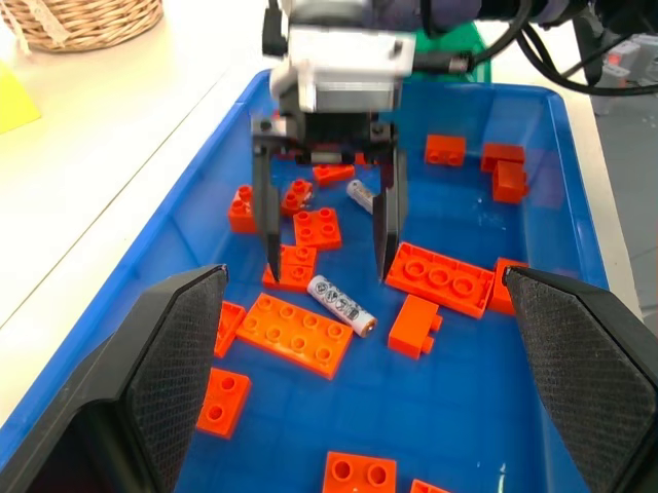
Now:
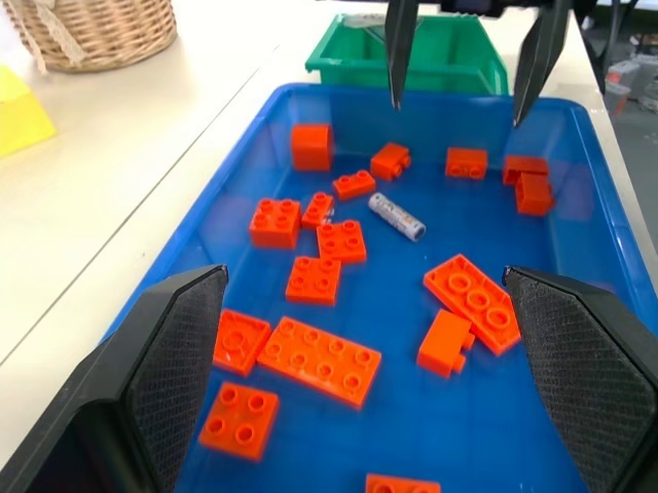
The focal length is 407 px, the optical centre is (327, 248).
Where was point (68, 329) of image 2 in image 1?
[50, 312]
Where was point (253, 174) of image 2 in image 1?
[231, 160]
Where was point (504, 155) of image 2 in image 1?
[482, 142]
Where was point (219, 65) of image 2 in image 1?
[205, 46]
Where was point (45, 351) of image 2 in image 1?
[28, 334]
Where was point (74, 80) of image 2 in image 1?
[58, 61]
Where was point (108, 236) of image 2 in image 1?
[90, 221]
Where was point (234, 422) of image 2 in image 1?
[206, 402]
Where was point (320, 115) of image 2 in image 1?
hidden
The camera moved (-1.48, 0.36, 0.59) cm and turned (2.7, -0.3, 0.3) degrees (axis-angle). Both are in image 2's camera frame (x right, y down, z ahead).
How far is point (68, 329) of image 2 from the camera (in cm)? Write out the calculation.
Same point in image 1: (50, 312)
Lens distortion: small
Without the rotation = (50, 312) rotated by (-2.7, 0.3, -0.3) degrees = (51, 333)
Shift in x = 51 - 68 = -17 px
Pixels from centre = 51 - 327 = -276 px
Depth = (focal length * move right - pixels from centre * move ahead) / shift = (407 * (-1.48) - (-276) * 0.59) / (-17) = (-602.36 - (-162.84)) / (-17) = -439.52 / (-17) = 25.9 cm
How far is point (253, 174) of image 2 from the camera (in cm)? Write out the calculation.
Same point in image 1: (231, 160)
Lens distortion: small
Without the rotation = (231, 160) rotated by (-2.7, 0.3, -0.3) degrees = (234, 180)
Shift in x = 234 - 253 = -19 px
Pixels from centre = 234 - 327 = -93 px
Depth = (focal length * move right - pixels from centre * move ahead) / shift = (407 * (-1.48) - (-93) * 0.59) / (-19) = (-602.36 - (-54.87)) / (-19) = -547.49 / (-19) = 28.8 cm
